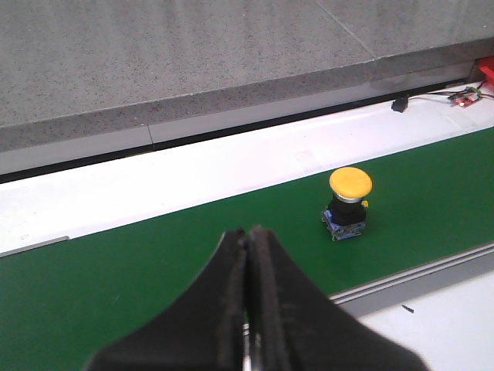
A grasp on the yellow button requires a jaw opening of about 3.6 centimeters.
The distance from the camera to the yellow button is 34.2 centimeters.
